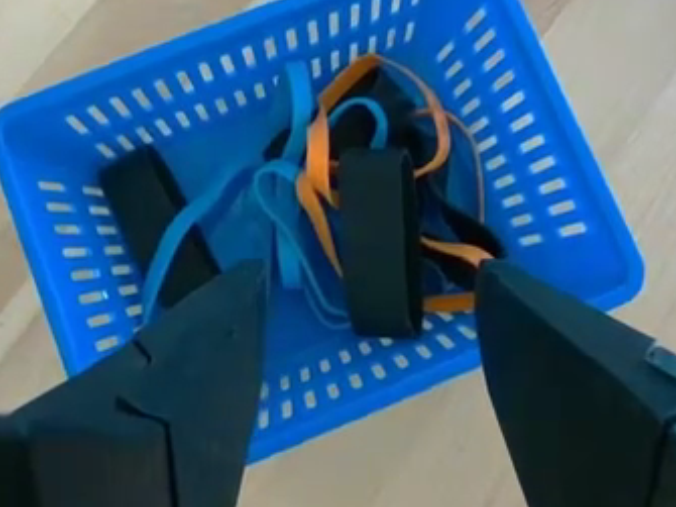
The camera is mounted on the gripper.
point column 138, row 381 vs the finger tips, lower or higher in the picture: lower
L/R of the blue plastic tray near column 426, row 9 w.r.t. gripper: right
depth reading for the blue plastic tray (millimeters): 214
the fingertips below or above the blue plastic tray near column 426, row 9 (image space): below
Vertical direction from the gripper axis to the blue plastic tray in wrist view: up
